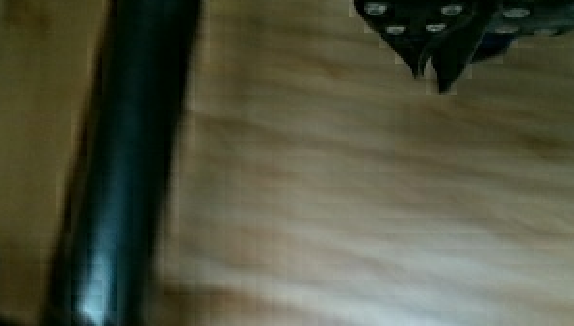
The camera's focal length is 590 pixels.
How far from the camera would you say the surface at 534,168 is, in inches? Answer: 7.9
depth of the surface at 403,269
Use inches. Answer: 8.0
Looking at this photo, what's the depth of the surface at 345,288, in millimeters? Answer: 204
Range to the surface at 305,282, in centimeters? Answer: 20.7
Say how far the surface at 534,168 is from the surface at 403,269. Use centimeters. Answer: 5.7
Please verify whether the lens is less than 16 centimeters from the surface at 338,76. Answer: no
